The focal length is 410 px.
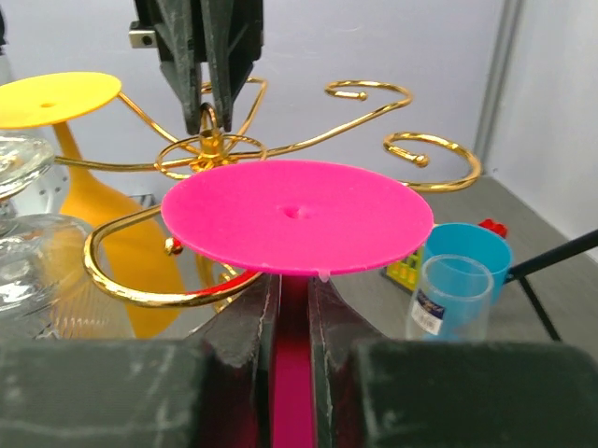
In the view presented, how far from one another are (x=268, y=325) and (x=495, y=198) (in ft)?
2.66

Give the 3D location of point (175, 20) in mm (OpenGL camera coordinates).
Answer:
(-57, 93, -184)

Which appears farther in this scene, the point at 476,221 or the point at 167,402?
the point at 476,221

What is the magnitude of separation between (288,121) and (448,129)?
13.81 inches

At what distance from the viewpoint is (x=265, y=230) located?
10.5cm

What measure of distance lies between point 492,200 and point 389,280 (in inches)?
13.20

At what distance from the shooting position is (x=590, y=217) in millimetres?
638

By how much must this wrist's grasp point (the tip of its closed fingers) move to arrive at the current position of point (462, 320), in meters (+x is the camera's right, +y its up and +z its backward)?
(0.113, -0.048, -0.123)

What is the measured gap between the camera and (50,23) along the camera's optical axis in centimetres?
65.7

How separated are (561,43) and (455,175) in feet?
1.10

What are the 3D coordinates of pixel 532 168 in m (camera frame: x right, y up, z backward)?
(0.445, 0.106, -0.761)

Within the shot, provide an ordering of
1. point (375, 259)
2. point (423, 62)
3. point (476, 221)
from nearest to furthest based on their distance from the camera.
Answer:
point (375, 259) < point (476, 221) < point (423, 62)

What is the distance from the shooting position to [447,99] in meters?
0.83

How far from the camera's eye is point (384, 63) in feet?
2.53

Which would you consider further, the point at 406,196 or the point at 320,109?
the point at 320,109

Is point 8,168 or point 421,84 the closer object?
point 8,168

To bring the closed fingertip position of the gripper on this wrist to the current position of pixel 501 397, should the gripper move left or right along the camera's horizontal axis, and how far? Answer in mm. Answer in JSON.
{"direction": "right", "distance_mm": 17}

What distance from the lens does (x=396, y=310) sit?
1.795 ft

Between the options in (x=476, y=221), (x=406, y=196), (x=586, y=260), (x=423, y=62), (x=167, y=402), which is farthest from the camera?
(x=423, y=62)

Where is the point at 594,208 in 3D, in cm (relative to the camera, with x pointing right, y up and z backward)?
(46.8, 2.4, -62.8)

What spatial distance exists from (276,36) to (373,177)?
66.8cm

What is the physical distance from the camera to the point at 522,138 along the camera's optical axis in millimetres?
776

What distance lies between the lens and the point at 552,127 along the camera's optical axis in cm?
69.9

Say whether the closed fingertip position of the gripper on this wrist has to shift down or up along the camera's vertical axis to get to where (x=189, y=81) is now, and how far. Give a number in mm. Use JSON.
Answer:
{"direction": "up", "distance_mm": 83}

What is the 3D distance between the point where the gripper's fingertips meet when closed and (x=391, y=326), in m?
0.41

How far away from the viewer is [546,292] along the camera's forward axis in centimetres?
56.4

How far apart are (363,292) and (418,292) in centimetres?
29.5
